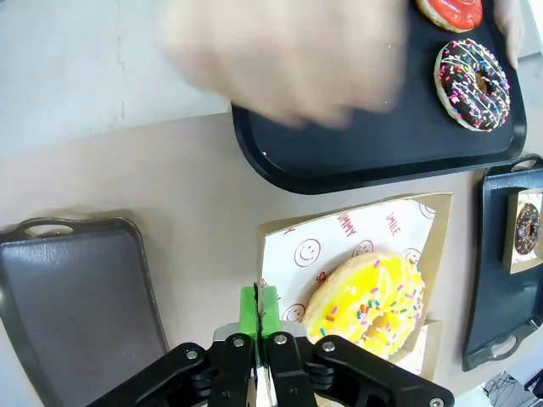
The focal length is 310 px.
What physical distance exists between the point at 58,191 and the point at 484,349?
0.800 metres

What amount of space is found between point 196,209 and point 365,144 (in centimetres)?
21.5

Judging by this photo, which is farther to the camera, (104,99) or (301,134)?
(104,99)

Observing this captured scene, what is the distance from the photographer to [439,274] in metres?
0.429

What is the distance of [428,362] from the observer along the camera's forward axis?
444mm

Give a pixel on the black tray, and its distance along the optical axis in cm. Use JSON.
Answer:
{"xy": [356, 148], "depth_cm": 25.1}

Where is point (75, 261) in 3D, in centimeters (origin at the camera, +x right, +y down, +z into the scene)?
(-25.3, 6.9, 35.1)

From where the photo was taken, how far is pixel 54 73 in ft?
1.047

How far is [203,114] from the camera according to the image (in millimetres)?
357

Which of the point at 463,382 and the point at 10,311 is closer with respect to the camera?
the point at 10,311

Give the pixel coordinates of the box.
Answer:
[440, 246]

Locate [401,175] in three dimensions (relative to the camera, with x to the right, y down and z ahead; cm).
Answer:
(11.9, -3.0, 25.1)

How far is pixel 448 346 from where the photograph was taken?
1.500 ft

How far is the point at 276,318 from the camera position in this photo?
11.6cm

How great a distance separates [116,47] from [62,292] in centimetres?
33.9

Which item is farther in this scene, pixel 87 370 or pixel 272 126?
pixel 87 370

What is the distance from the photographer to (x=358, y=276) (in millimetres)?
163

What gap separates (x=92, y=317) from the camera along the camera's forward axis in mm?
362

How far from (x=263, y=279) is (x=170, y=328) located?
0.292 meters

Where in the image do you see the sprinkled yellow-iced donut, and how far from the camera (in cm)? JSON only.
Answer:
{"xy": [369, 300], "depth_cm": 16.3}
